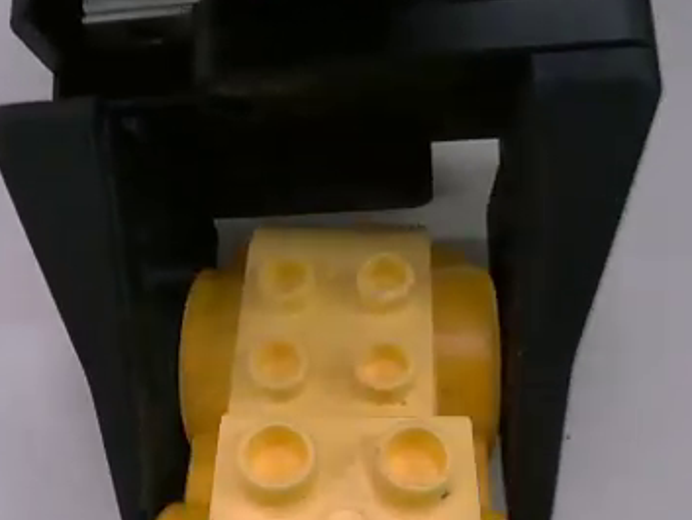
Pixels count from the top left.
**Question:** Tell which is farther away: the point at (24, 173) or the point at (20, 399).
**Answer:** point at (20, 399)

**Question:** Please tell me whether the point at (573, 55) or the point at (40, 432) is farther from the camera.
**Answer:** point at (40, 432)

**Question:** If you measured from the camera, would the point at (279, 191) or the point at (638, 114) be closer?
**Answer:** point at (638, 114)

**Question:** Would the point at (520, 332) be more than 230 mm from the camera in this shot?
**Answer:** no

**Question:** The point at (20, 399) is how far from the point at (573, 55) in mm? Just the number.
**Answer:** 132

